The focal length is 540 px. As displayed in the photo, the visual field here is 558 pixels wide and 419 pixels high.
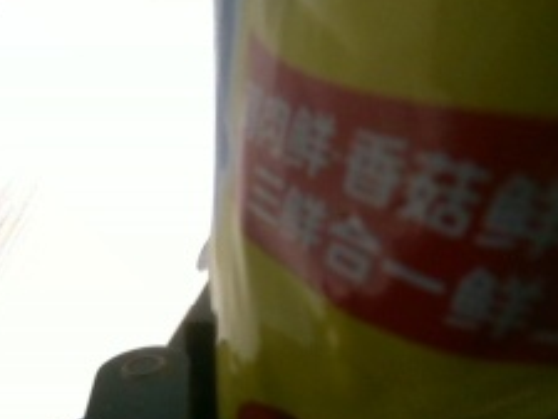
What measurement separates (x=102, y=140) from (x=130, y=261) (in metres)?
0.11

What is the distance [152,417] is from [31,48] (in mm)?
203

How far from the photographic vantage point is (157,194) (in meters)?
0.38

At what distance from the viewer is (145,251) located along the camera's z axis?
39.6 centimetres

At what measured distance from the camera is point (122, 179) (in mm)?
344

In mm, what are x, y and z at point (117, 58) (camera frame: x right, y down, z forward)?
(-78, -74, 280)

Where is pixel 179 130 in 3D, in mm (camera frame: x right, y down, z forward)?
(-64, -52, 372)

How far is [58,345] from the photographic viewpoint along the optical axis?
38.1cm

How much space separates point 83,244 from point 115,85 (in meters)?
0.11

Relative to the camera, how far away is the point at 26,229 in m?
0.29

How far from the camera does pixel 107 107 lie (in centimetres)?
29.5

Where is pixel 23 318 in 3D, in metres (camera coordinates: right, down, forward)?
(-0.146, 0.064, 0.329)

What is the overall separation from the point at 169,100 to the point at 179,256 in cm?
12.4

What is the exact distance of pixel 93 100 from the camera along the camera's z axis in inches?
11.08

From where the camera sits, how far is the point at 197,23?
1.066ft

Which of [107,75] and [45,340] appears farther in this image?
[45,340]

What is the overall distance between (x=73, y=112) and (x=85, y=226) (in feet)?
0.28

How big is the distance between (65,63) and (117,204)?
120 mm

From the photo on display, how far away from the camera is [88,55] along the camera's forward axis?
0.26 metres
